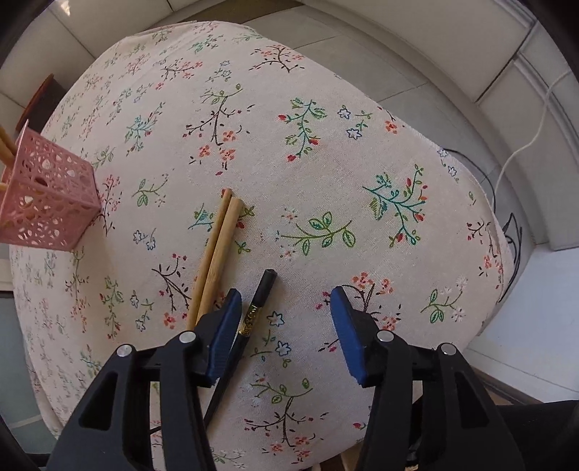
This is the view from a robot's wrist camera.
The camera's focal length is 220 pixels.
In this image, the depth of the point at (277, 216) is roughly 130 millimeters.
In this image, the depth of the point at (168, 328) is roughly 127 millimeters.
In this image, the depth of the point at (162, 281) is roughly 131 millimeters.
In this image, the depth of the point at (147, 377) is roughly 61 millimeters.
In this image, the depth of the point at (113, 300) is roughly 134 millimeters.
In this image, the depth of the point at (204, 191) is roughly 137 millimeters.
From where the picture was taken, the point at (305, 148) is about 134 millimeters away.
